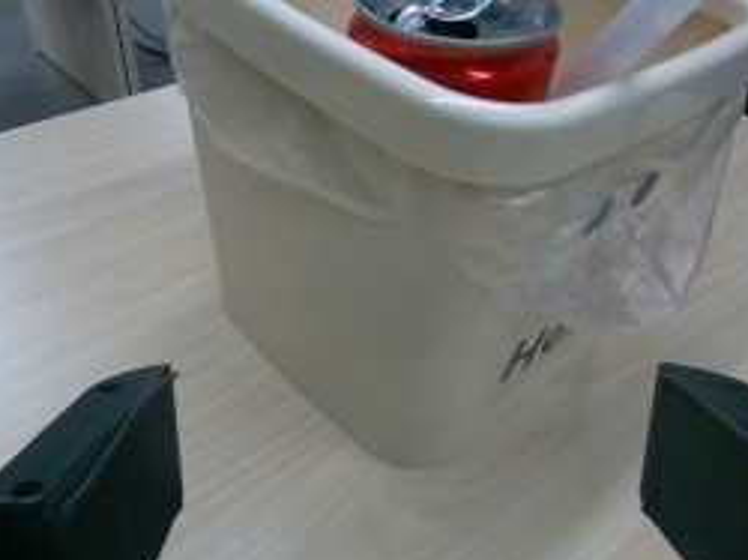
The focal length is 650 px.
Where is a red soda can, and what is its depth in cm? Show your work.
Location: (477, 46)
Edges: (372, 50), (558, 50)
Size in pixels = 558 - 372 = 186 px
Physical size: about 4.7 cm
Depth = focal length * physical size / size in pixels = 650 * 4.7 / 186 = 16.4 cm
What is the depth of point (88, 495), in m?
0.070
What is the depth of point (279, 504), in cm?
23.7
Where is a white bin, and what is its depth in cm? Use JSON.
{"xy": [375, 172], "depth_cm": 16.4}
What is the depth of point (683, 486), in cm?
8.8
